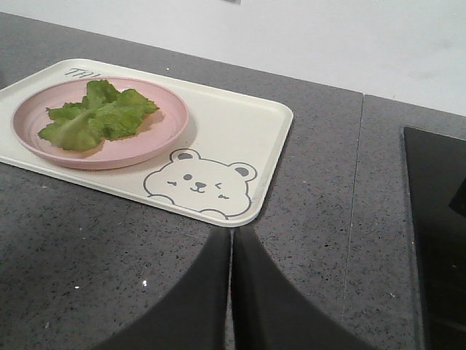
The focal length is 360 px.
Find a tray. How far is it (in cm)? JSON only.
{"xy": [212, 178], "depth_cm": 40.1}
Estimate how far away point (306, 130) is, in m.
0.517
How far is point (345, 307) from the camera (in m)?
0.291
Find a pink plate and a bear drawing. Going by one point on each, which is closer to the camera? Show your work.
Pink plate: at (162, 127), depth ≈ 46.7 cm
Bear drawing: at (194, 182), depth ≈ 39.2 cm
Compare the depths: 39.2 < 46.7
Answer: bear drawing
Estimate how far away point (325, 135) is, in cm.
51.2
